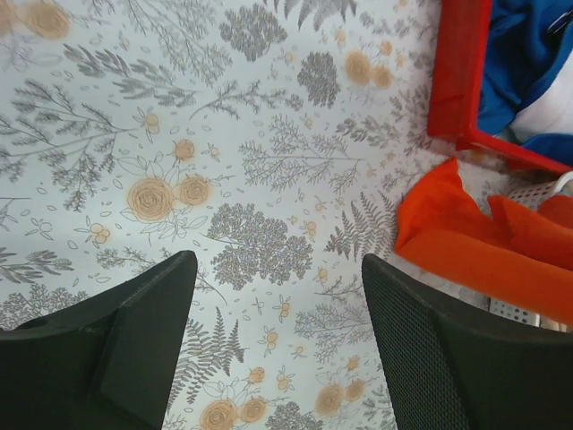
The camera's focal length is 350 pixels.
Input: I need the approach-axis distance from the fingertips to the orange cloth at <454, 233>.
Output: about 17.8 cm
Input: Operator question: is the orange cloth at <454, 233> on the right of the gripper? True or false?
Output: true
